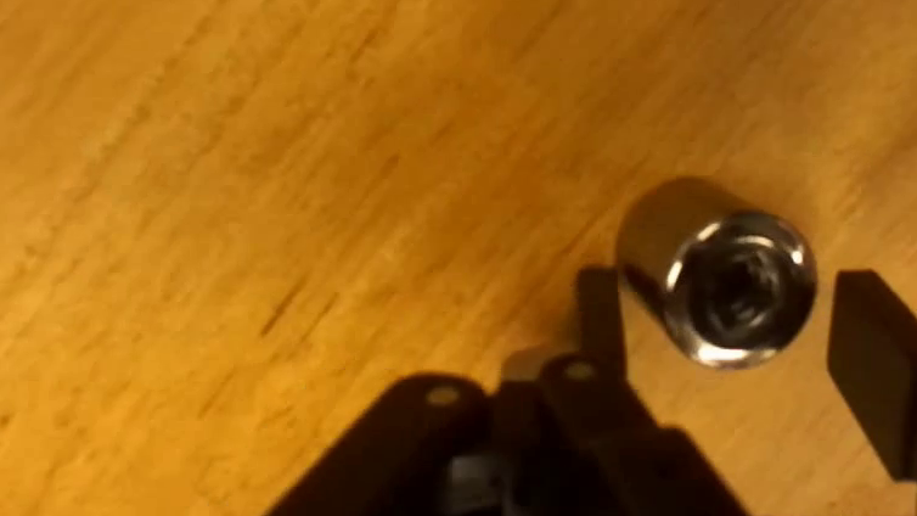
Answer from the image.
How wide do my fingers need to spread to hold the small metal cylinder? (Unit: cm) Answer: around 3.6 centimetres
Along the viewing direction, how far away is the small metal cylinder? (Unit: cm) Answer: around 15.0 centimetres
